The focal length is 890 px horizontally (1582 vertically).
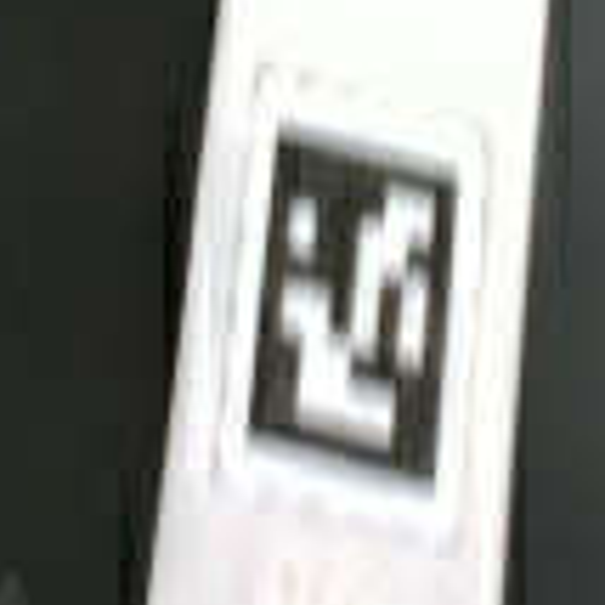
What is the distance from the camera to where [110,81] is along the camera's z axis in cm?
13.2

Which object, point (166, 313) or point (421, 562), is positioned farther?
point (166, 313)

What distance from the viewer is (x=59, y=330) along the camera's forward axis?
130 millimetres

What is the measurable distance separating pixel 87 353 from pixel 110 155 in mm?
16

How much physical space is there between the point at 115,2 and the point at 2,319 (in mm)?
30

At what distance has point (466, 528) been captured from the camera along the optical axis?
92 mm

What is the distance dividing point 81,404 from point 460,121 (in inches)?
2.43

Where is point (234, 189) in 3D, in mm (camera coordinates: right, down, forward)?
(-7, -7, 96)

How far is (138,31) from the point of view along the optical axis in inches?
5.20

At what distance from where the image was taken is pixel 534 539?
0.12 metres

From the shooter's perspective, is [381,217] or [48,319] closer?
[381,217]

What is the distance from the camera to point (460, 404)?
9.3 centimetres

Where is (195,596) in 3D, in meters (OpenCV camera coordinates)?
(-0.011, 0.017, 0.093)

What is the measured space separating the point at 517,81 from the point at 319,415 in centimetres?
3.0

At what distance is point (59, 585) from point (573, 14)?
3.40 inches

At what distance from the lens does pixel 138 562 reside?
0.13 m

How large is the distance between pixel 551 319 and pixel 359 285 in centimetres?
4.3

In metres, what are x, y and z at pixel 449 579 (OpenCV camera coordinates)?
(0.015, 0.016, 0.092)

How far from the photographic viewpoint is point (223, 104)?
97mm

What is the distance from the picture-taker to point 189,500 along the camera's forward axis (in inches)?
3.71
